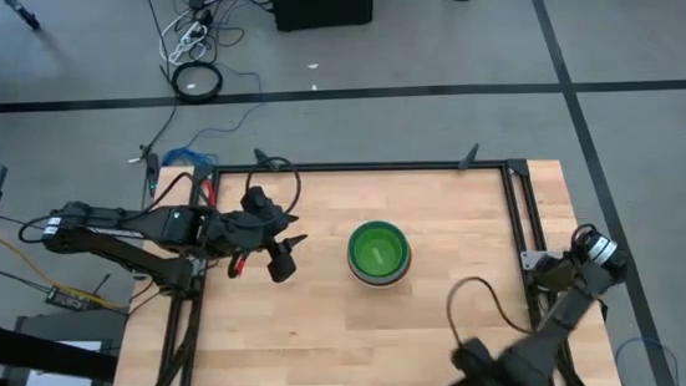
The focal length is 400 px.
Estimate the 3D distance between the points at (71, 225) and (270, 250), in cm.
32.6
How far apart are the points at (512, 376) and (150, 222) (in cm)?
61.4
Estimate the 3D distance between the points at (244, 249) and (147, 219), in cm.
16.4
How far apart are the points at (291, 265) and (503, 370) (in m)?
0.391
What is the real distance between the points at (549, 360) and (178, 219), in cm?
61.0
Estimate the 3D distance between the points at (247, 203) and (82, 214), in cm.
27.0
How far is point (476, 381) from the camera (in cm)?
72.3
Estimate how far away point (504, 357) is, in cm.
58.8
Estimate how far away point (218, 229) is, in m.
0.623
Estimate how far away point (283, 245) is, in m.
0.750
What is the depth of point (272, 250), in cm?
74.9
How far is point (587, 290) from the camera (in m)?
0.600
